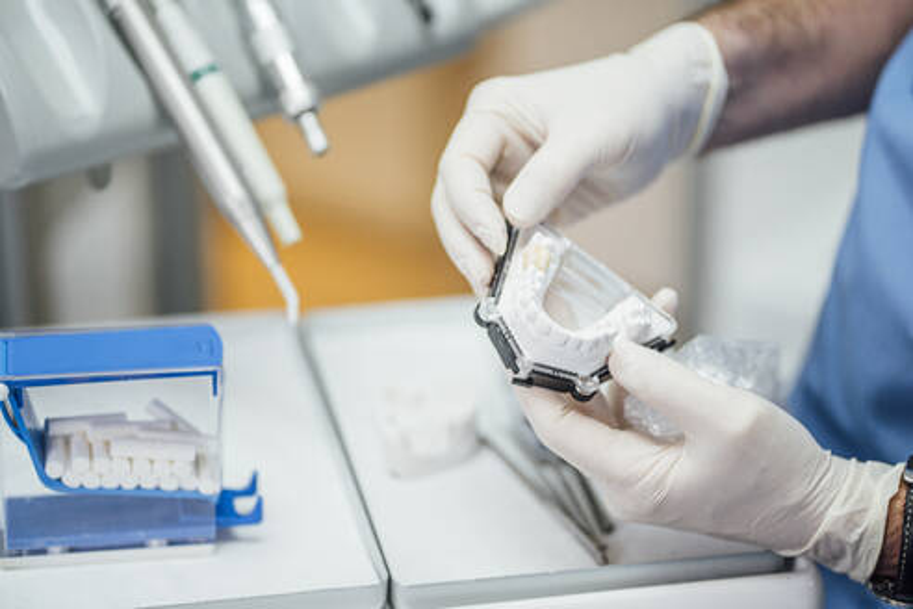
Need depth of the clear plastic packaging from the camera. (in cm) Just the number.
69.1
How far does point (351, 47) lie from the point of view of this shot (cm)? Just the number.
80.7
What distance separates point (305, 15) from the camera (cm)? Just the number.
78.3
